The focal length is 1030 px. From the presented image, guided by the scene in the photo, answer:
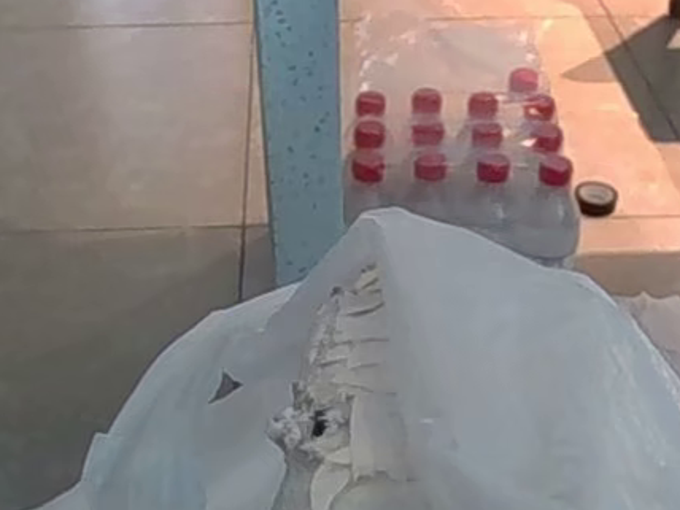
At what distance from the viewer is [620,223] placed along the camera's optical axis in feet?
4.349

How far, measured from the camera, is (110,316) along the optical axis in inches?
45.46

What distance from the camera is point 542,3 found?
1872mm

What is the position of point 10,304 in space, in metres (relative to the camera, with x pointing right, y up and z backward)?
(-0.380, -0.058, -1.176)

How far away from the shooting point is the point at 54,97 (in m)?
1.583

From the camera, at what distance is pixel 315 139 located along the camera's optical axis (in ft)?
1.809

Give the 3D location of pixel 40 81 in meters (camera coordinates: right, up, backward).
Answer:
(-0.466, 0.265, -1.623)

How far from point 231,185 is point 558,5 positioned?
80.4cm

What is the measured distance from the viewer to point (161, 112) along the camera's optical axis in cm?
154.5

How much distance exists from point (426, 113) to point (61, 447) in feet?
1.682

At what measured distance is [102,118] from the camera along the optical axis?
1.527m

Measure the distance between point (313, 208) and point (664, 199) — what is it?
911 millimetres

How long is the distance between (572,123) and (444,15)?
40.3 cm

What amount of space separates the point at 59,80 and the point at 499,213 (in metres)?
0.872

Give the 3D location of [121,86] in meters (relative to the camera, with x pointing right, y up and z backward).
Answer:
(-0.338, 0.255, -1.612)

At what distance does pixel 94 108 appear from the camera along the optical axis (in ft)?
5.100

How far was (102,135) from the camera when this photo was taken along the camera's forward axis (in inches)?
58.41
